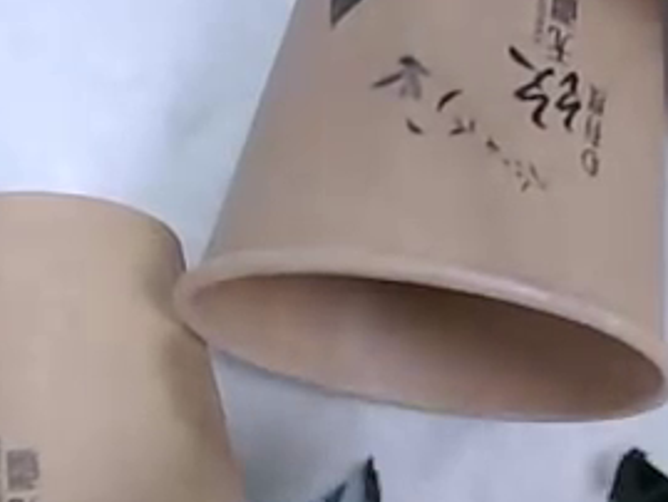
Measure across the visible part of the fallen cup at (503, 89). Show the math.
Actual size ≈ 5.6 cm
Edges: (264, 89), (661, 89)
Apparent size = 661 − 264 = 397 px
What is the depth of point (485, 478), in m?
0.195
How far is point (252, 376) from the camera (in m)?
0.204
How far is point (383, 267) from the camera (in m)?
0.131
